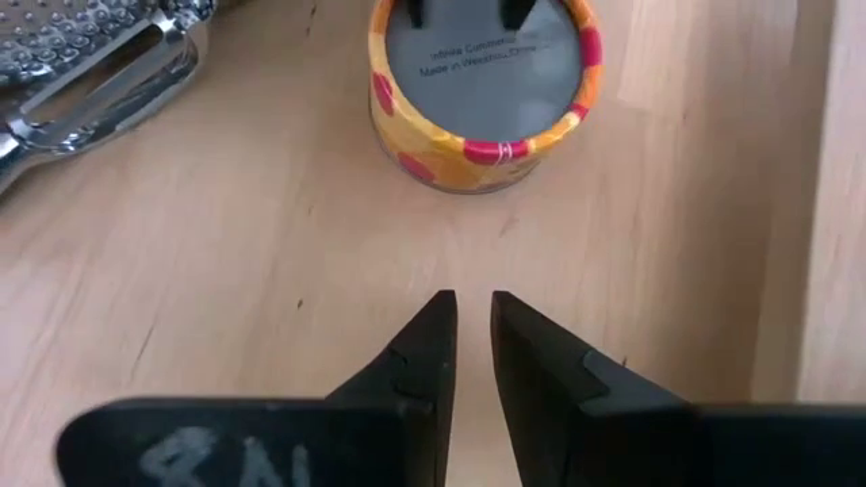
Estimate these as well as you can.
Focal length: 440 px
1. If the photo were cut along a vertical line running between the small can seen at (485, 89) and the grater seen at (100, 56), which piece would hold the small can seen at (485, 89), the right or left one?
right
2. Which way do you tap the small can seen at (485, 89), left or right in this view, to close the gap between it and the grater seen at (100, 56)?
left
